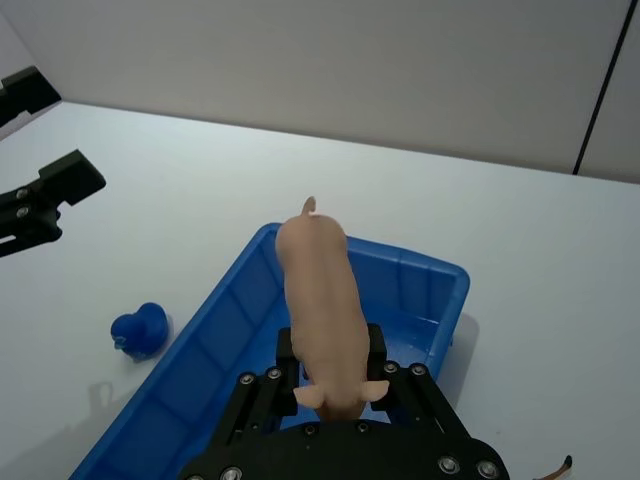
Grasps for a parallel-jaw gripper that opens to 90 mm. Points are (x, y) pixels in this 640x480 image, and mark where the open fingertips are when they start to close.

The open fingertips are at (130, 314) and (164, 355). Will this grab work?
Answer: Yes

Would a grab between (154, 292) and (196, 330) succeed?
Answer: No

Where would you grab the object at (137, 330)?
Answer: [[109, 363], [177, 301]]

